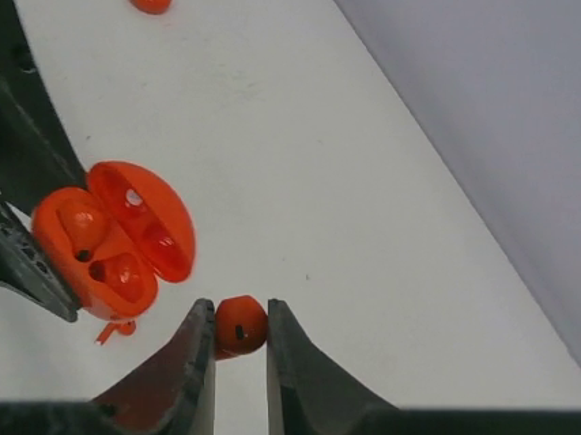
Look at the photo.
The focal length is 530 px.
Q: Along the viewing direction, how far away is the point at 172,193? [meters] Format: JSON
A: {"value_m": 0.170}
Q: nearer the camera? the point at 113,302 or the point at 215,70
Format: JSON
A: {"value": "point at 113,302"}
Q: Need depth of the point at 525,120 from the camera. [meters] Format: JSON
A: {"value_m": 0.637}
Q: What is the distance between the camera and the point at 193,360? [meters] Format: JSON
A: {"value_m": 0.095}
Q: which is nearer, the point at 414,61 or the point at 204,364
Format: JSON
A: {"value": "point at 204,364"}
